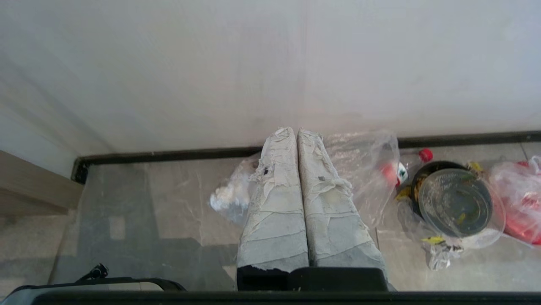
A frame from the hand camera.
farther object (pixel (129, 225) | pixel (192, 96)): pixel (129, 225)
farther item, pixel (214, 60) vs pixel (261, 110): pixel (261, 110)
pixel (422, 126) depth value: 0.66 m
